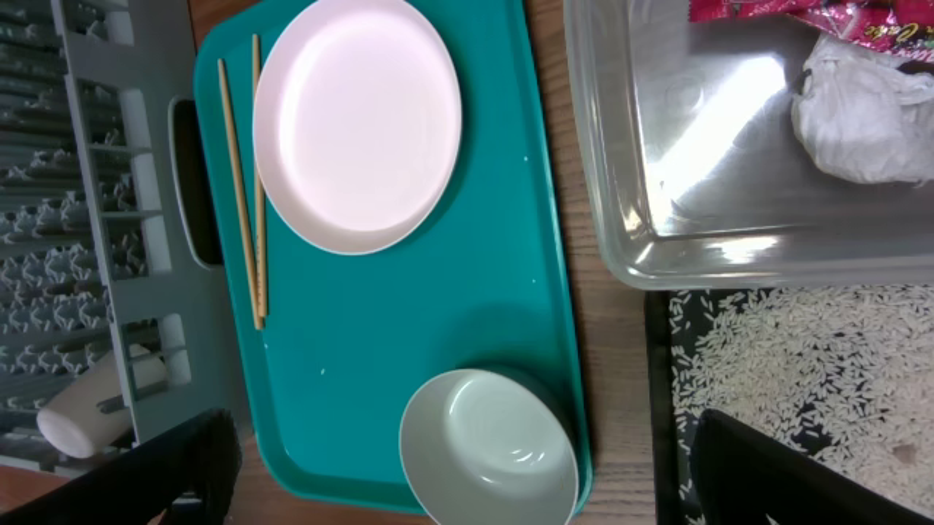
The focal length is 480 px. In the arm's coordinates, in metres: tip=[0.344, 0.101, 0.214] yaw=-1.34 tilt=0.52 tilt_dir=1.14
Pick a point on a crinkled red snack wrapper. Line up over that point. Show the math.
Crinkled red snack wrapper: pixel (886, 24)
Spot straight below the gripper: (609, 278)
Offset right in the picture: about 0.112 m
Offset up in the picture: about 0.121 m
Picture right, in the arm's axes = (cos(yaw), sin(yaw)) = (cos(-1.34), sin(-1.34)) = (0.229, -0.973)
Picture up, in the arm's axes = (-sin(yaw), cos(yaw)) = (0.973, 0.229)
Move = offset right * picture right + offset up * picture up = 0.112 * (0.229, -0.973) + 0.121 * (0.973, 0.229) = (0.143, -0.081) m
New position = tip + move = (0.344, 0.101) + (0.143, -0.081) = (0.487, 0.020) m
Length of the move = sqrt(0.143^2 + (-0.081)^2) = 0.164 m
Lined up to begin with (within 0.02 m)? 0.164 >= 0.02, so no
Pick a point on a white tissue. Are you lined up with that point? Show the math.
White tissue: pixel (864, 107)
Spot straight below the gripper: (609, 278)
Offset right in the picture: about 0.109 m
Offset up in the picture: about 0.088 m
Picture right, in the arm's axes = (cos(yaw), sin(yaw)) = (cos(-1.34), sin(-1.34)) = (0.229, -0.973)
Picture up, in the arm's axes = (-sin(yaw), cos(yaw)) = (0.973, 0.229)
Move = offset right * picture right + offset up * picture up = 0.109 * (0.229, -0.973) + 0.088 * (0.973, 0.229) = (0.111, -0.086) m
New position = tip + move = (0.344, 0.101) + (0.111, -0.086) = (0.455, 0.015) m
Length of the move = sqrt(0.111^2 + (-0.086)^2) = 0.140 m
Lined up (within 0.02 m)? 0.140 >= 0.02, so no
